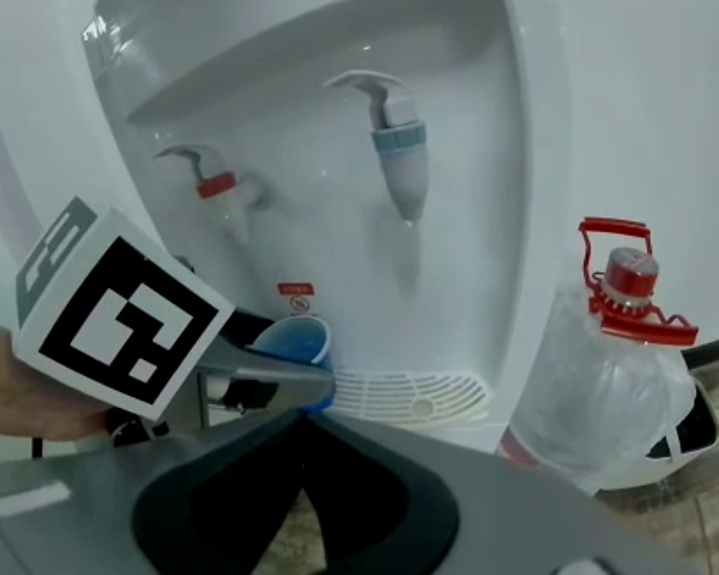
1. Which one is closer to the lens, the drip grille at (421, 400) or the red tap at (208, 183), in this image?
The red tap.
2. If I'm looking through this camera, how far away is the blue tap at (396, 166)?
11.2 centimeters.
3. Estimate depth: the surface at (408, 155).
10.8 centimeters.
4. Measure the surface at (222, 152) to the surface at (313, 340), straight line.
16.9 centimeters.
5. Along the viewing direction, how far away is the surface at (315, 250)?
20.0 centimeters.
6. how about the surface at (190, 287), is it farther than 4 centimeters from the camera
Yes.
